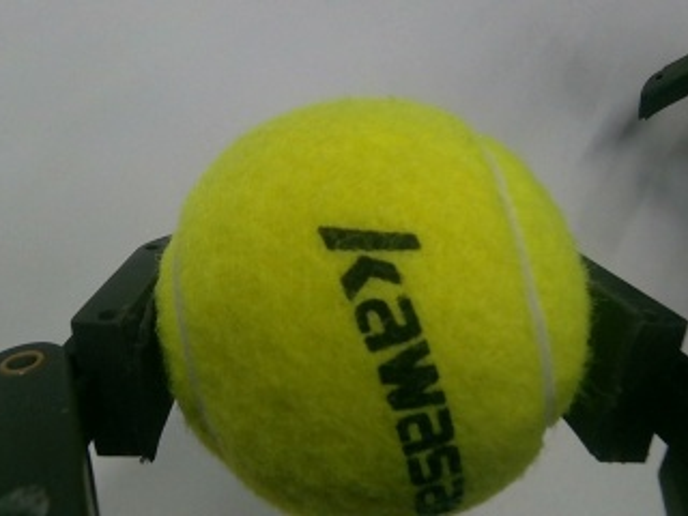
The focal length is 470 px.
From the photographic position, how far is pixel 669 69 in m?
0.24

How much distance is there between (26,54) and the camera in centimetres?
17.0

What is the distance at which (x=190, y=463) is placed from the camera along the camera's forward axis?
156 millimetres

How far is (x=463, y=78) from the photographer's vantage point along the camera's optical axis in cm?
25.1

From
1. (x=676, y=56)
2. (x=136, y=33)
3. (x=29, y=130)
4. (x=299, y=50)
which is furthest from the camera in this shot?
(x=676, y=56)

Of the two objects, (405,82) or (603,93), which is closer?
(405,82)

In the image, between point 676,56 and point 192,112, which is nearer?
point 192,112

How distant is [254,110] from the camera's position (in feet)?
0.66

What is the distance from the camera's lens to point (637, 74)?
305 mm

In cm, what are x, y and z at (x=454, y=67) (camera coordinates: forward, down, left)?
(25.1, -10.0, -5.8)

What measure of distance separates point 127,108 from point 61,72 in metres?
0.03

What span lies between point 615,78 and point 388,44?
0.15 metres

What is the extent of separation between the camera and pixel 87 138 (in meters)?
0.17

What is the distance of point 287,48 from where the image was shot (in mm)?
216

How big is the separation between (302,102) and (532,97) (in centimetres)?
13.5

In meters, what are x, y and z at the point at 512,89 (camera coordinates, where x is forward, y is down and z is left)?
(0.263, -0.092, -0.091)

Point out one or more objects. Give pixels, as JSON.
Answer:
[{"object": "fuzzy yellow tennis ball", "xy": [373, 312]}]

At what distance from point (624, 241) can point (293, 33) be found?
205 mm
